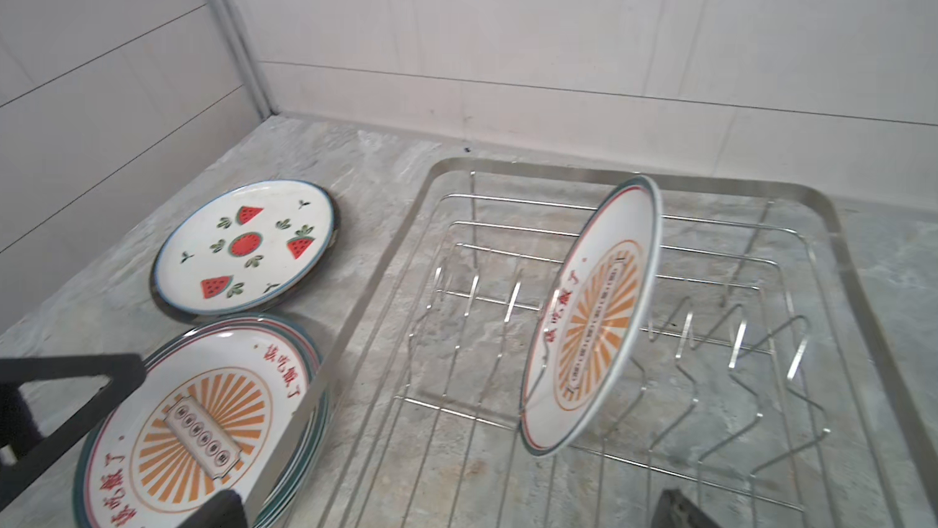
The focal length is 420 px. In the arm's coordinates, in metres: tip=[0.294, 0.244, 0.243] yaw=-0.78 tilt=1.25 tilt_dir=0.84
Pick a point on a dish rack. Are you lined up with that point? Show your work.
Dish rack: at (759, 411)
Spot straight below the gripper: below the image
Offset right in the image: about 0.219 m
Offset up in the image: about 0.124 m
Image right, in the arm's axes = (cos(yaw), sin(yaw)) = (cos(-0.78), sin(-0.78)) = (0.711, -0.703)
Image up, in the arm's axes = (-sin(yaw), cos(yaw)) = (0.703, 0.711)
Move = offset right * image right + offset up * image up = 0.219 * (0.711, -0.703) + 0.124 * (0.703, 0.711) = (0.243, -0.066) m
Goal = tip + move = (0.294, 0.244) + (0.243, -0.066) = (0.537, 0.178) m
Distance to move = sqrt(0.243^2 + (-0.066)^2) = 0.252 m
Lined up (within 0.02 m)? 0.252 >= 0.02, so no
